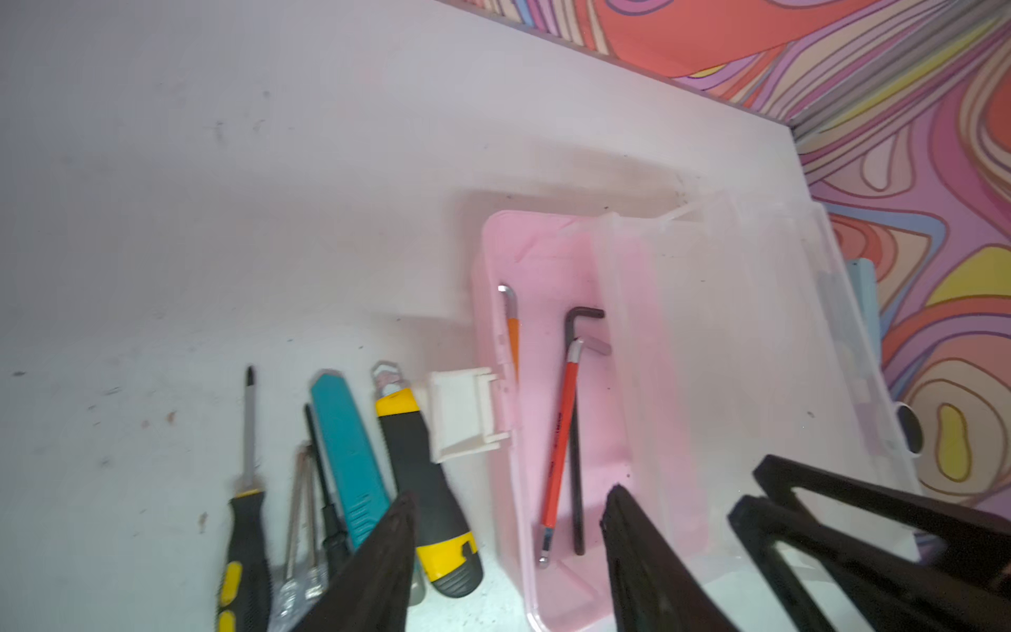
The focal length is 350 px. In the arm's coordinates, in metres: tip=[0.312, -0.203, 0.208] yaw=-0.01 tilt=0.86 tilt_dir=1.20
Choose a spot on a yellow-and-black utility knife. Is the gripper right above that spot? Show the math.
Yellow-and-black utility knife: at (447, 545)
Going straight down, the gripper lands at: (406, 466)
Error right in the image: about 0.031 m
Error up in the image: about -0.049 m
Image right, in the arm's axes = (cos(yaw), sin(yaw)) = (cos(-0.01), sin(-0.01)) = (1.000, -0.010)
Image up, in the arm's axes = (-sin(yaw), cos(yaw)) = (0.010, 1.000)
Move = error right * image right + error up * image up = 0.031 * (1.000, -0.010) + (-0.049) * (0.010, 1.000) = (0.031, -0.049) m
New position = tip + move = (0.312, -0.203) + (0.031, -0.049) = (0.343, -0.252) m
Distance to move = sqrt(0.031^2 + (-0.049)^2) = 0.058 m
Lined up (within 0.02 m)? 0.058 >= 0.02, so no
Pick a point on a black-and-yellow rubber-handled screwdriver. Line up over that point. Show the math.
Black-and-yellow rubber-handled screwdriver: at (244, 598)
Going straight down, the gripper lands at: (406, 466)
Error right in the image: about -0.085 m
Error up in the image: about -0.062 m
Image right, in the arm's axes = (cos(yaw), sin(yaw)) = (cos(-0.01), sin(-0.01)) = (1.000, -0.010)
Image up, in the arm's axes = (-sin(yaw), cos(yaw)) = (0.010, 1.000)
Move = error right * image right + error up * image up = -0.085 * (1.000, -0.010) + (-0.062) * (0.010, 1.000) = (-0.086, -0.061) m
New position = tip + move = (0.312, -0.203) + (-0.086, -0.061) = (0.226, -0.264) m
Distance to move = sqrt((-0.086)^2 + (-0.061)^2) = 0.105 m
Already lined up (within 0.02 m)? 0.105 >= 0.02, so no
